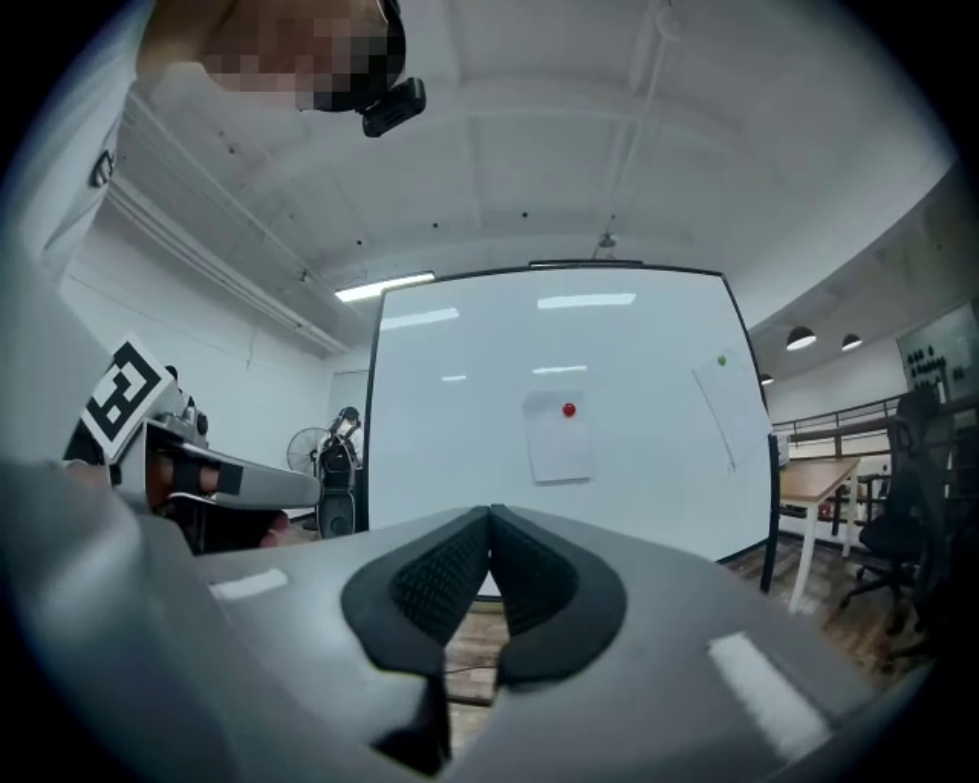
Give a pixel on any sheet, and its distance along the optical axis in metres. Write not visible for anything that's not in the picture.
(x=559, y=439), 0.502 meters

